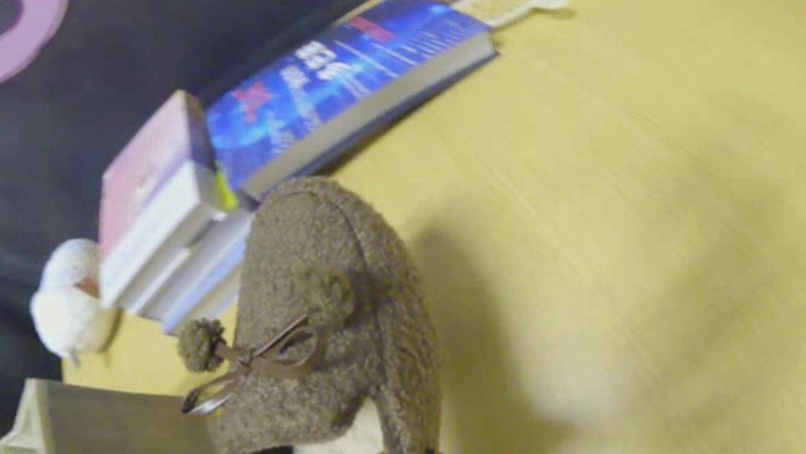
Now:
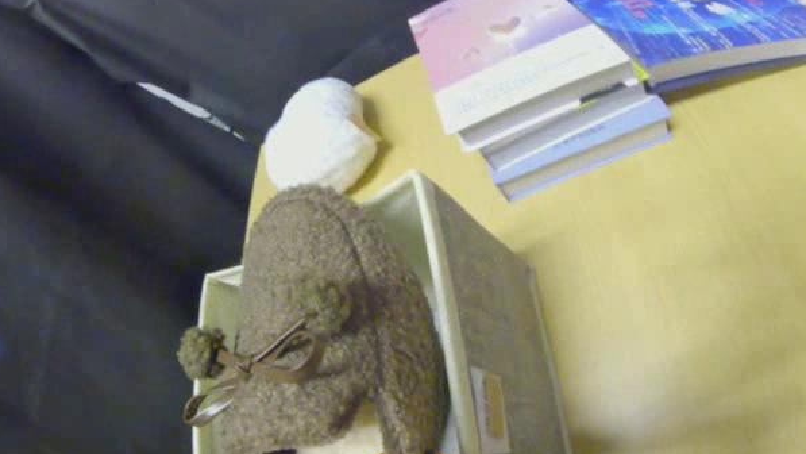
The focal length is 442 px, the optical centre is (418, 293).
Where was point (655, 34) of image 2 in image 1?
[250, 143]
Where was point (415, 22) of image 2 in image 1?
[107, 177]
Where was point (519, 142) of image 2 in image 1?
[162, 297]
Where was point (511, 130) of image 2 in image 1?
[151, 289]
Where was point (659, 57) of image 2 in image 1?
[242, 175]
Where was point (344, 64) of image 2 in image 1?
hidden
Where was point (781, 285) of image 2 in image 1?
hidden
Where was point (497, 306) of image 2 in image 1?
out of view
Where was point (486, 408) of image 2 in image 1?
out of view
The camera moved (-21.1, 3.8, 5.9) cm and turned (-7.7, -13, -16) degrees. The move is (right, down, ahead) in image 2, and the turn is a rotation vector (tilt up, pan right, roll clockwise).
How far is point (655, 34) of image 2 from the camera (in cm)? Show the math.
Same point in image 1: (250, 143)
Lens distortion: too large to triangulate
Estimated depth ≈ 26.9 cm
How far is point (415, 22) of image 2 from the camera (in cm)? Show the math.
Same point in image 1: (107, 177)
Lens distortion: too large to triangulate
Estimated depth ≈ 40.9 cm
